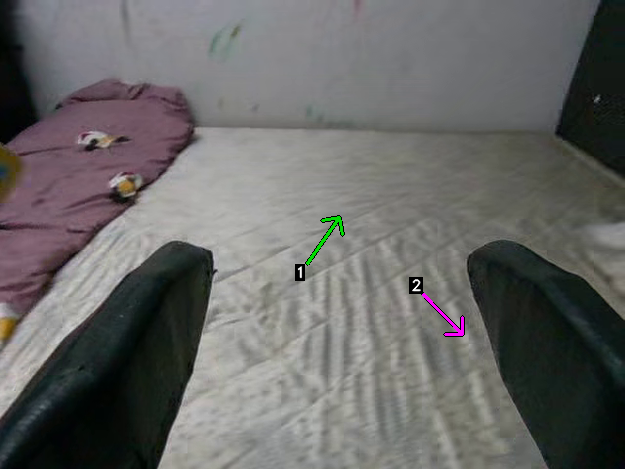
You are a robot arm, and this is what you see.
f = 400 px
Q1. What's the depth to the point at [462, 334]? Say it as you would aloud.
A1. Fifty-seven centimetres

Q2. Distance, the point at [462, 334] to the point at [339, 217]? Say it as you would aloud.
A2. Thirty-six centimetres

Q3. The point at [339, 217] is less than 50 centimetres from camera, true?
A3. No

